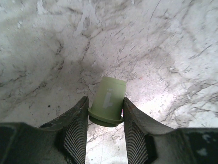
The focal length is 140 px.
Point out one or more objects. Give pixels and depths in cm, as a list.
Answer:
- marble worktop (160, 50): 18.3 cm

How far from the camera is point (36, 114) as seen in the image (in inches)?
6.94

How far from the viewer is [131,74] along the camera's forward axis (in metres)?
0.182

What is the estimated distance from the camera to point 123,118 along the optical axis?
13.4 cm

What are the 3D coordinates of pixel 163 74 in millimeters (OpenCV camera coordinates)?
(73, -10, 186)

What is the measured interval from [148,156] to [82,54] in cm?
14.0

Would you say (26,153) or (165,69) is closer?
(26,153)

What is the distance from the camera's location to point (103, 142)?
0.187 m

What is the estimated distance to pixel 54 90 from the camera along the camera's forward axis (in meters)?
0.175

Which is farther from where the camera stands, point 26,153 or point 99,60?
point 99,60

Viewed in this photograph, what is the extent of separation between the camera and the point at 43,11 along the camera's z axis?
0.166 meters

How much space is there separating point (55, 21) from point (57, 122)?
0.450 feet

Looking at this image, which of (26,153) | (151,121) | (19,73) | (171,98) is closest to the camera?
(26,153)

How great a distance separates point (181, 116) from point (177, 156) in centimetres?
17.4

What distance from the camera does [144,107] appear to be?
188mm

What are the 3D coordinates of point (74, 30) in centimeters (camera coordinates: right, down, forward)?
(-4.3, -6.4, 17.1)

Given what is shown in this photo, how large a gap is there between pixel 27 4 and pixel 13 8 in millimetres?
18

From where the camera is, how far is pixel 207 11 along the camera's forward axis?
0.603 ft
